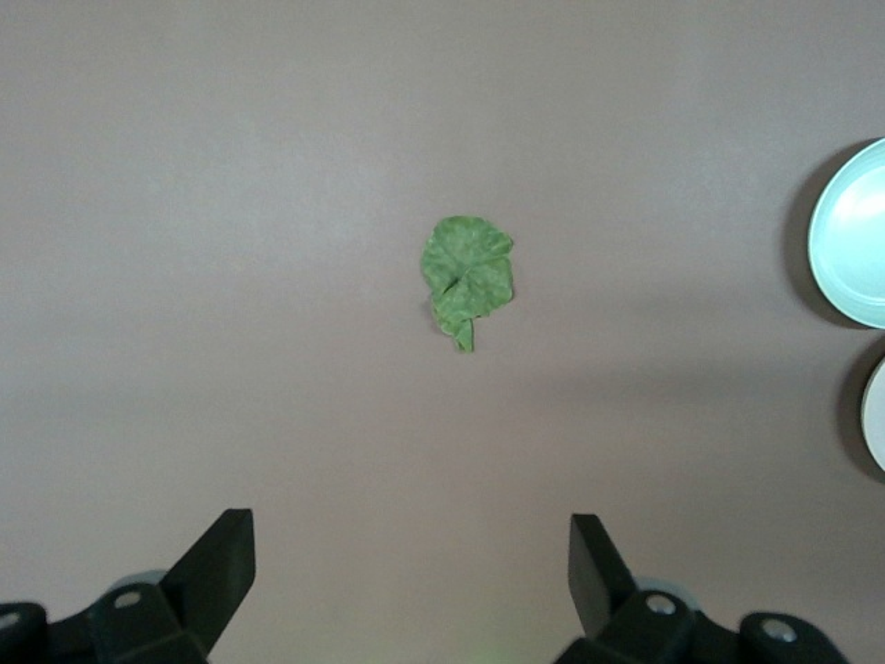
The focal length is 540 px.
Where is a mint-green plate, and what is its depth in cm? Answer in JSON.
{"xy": [846, 235], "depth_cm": 55.3}
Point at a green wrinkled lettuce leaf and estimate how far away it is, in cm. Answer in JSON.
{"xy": [465, 259], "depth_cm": 58.3}
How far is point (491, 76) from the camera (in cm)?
55.3
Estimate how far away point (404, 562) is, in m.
0.66
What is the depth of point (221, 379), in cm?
63.0
